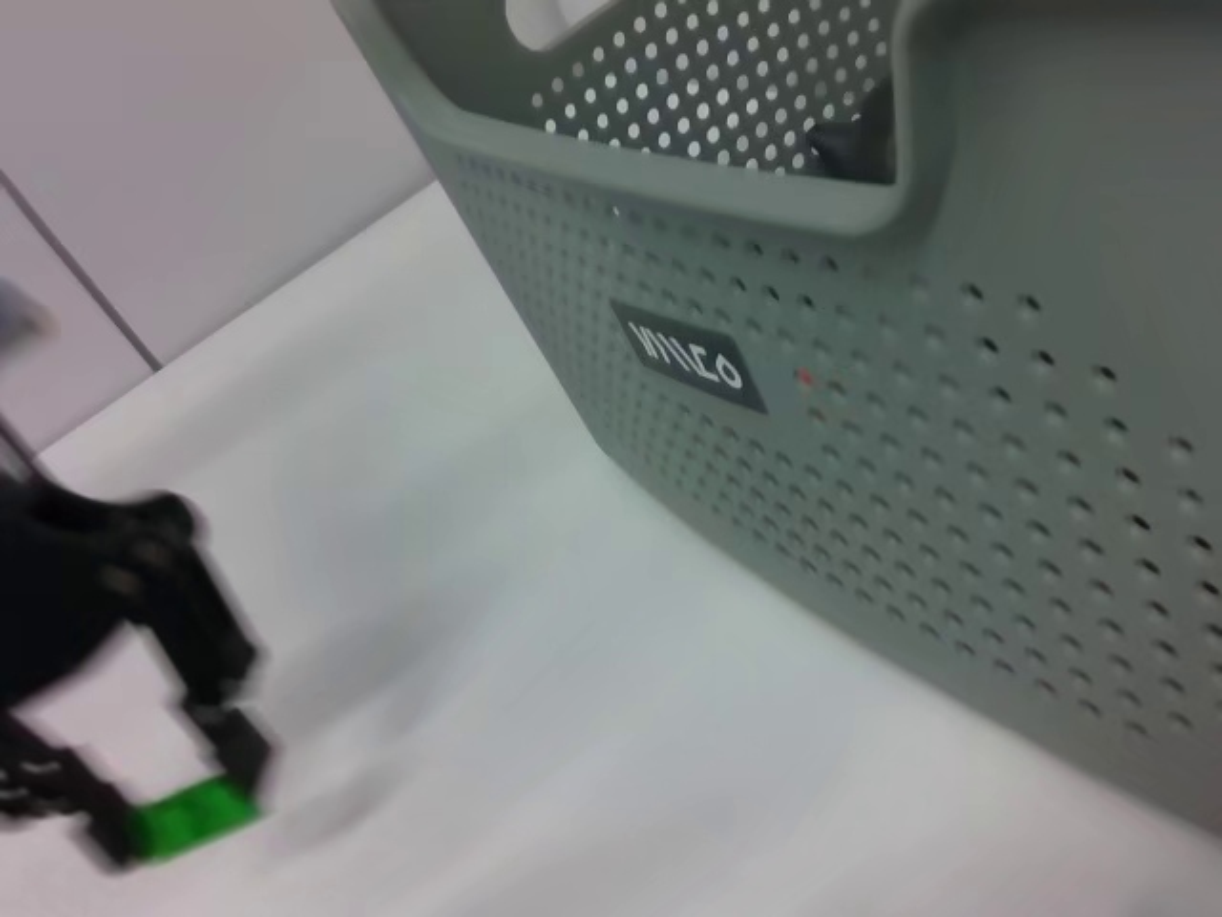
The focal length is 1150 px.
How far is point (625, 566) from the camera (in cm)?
39.0
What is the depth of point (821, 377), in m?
0.227
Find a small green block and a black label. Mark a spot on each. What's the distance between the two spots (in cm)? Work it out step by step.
Small green block: pixel (172, 826), depth ≈ 31.4 cm
Black label: pixel (701, 358), depth ≈ 26.7 cm
Difference across the image ≈ 18.5 cm
Depth difference = 31.4 - 26.7 = 4.7 cm
Straight-line distance = √(difference across the image² + depth difference²) = √(18.5² + 4.7²) = 19.1 cm
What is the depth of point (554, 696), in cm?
35.9
